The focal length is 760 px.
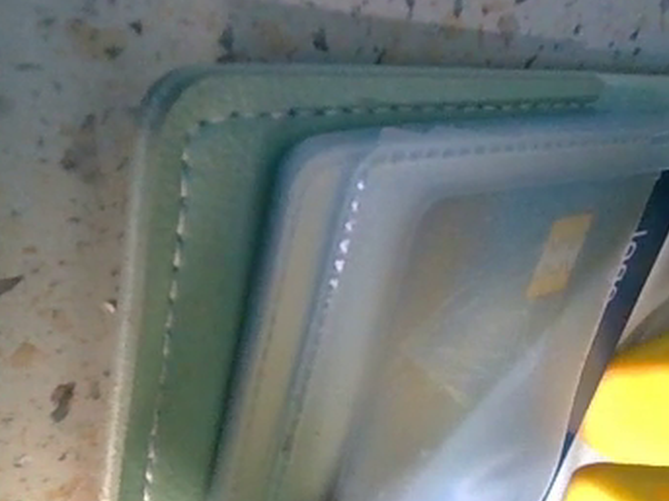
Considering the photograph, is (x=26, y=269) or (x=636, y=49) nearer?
(x=26, y=269)

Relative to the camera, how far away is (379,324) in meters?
0.082

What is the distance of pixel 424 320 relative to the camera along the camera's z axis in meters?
0.087

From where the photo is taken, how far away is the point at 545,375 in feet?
0.365

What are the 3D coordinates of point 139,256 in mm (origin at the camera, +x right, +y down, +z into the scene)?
(-17, 1, 66)

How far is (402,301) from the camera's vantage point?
0.270 feet

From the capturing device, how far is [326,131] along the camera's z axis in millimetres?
70

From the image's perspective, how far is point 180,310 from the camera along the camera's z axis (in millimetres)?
69

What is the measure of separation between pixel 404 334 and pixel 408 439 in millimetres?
18

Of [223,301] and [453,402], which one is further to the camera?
[453,402]

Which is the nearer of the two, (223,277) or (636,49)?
(223,277)

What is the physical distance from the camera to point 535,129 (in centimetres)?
8.4

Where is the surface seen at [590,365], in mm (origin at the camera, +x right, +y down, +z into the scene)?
(40, 18, 119)

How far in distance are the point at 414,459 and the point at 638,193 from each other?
47 millimetres

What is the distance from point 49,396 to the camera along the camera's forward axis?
6.9 cm

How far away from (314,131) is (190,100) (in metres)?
0.013

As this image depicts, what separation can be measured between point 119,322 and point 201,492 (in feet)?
0.076

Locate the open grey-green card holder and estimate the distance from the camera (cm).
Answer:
(160,326), 6.9 cm
